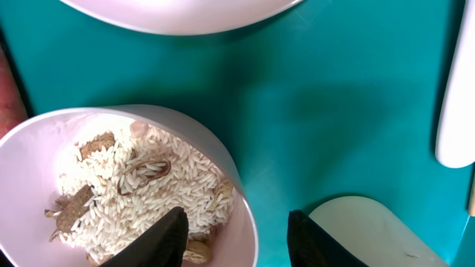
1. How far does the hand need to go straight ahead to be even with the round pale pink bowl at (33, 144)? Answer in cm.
2.0cm
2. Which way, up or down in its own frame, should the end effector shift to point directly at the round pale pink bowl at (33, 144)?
up
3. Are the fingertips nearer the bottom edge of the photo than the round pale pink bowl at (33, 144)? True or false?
true
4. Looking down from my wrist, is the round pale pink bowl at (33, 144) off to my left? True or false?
true
